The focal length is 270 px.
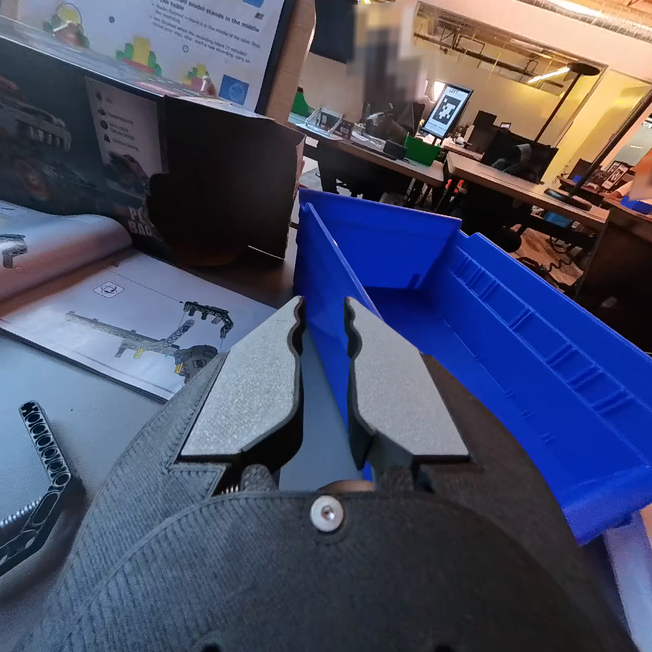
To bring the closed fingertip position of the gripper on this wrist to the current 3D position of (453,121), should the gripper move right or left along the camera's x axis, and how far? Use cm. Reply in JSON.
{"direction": "right", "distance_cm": 89.8}

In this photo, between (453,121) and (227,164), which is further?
(453,121)

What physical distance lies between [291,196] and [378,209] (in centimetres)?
9.3

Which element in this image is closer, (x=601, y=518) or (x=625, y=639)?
(x=625, y=639)

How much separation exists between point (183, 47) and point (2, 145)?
20.9 centimetres

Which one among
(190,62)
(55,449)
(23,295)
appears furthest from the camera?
(190,62)

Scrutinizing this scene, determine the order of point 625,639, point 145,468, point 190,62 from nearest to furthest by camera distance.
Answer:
point 625,639
point 145,468
point 190,62

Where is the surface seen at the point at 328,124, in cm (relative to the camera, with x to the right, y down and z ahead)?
(1.4, -112.4, 152.6)

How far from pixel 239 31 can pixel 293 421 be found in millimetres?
428

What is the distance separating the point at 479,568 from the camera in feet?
0.143

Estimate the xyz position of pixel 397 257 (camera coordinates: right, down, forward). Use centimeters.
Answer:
(9.0, -8.6, 34.4)

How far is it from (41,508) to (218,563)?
5.52 inches

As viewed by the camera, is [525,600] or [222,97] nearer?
[525,600]

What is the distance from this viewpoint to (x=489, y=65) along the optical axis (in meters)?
4.798

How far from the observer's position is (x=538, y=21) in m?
4.452

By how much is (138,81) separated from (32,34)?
0.122 m

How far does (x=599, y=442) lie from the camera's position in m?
0.214

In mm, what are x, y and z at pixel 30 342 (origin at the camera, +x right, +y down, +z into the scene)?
(-198, 11, 183)

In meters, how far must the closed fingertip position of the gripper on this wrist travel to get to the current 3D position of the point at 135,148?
0.212

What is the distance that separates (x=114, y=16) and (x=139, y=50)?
40 millimetres

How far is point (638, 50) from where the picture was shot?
14.108 feet

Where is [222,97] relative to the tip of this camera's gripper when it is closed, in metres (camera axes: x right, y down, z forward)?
(-0.119, -0.250, 0.164)

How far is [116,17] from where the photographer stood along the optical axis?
0.304 m

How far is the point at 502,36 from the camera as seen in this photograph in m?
4.656

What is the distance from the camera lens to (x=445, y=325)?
343 millimetres

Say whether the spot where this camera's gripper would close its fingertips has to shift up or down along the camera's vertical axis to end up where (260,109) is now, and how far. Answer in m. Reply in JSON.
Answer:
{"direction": "up", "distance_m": 0.237}

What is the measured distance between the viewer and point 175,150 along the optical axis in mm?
223
